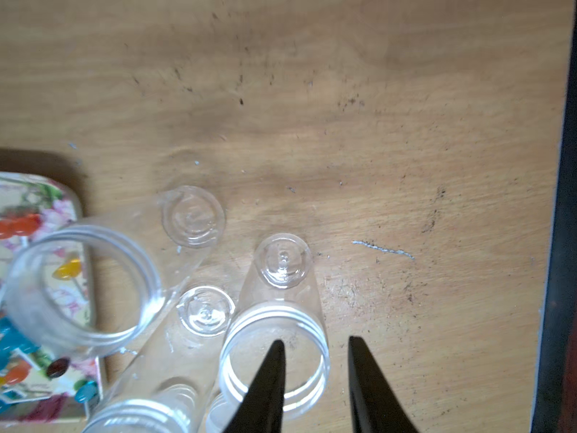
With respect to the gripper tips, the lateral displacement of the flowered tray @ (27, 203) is 23 cm left.
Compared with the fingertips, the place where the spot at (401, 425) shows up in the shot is lower.
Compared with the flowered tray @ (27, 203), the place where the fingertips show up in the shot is lower.
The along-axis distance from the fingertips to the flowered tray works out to 11 cm.
